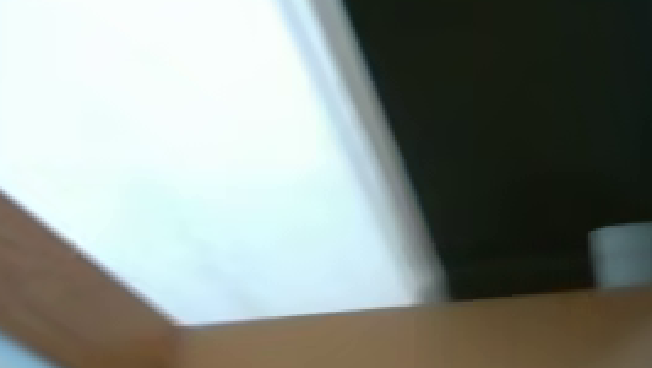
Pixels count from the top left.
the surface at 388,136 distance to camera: 32.4 in
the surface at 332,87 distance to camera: 27.1 in
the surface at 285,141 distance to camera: 29.8 in
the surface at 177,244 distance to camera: 37.2 in
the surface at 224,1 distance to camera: 23.5 in
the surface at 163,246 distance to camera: 37.4 in
